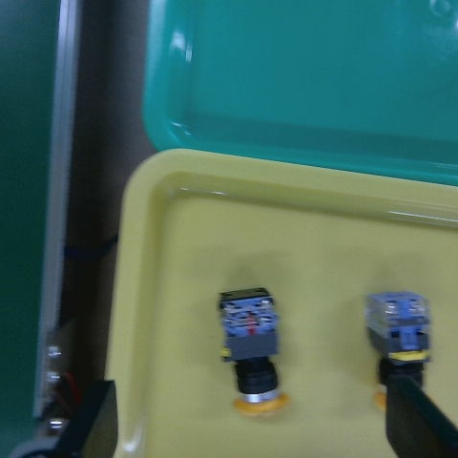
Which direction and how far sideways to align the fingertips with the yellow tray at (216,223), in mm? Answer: Roughly 13 mm to the left for the yellow tray at (216,223).
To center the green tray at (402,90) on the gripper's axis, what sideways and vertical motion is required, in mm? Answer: To center the green tray at (402,90) on the tool axis, the gripper moves 114 mm to the right and 140 mm up.
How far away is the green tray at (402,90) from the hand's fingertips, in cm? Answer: Estimated at 23.7 cm.
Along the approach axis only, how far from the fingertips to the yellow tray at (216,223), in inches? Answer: Roughly 5.8 in.
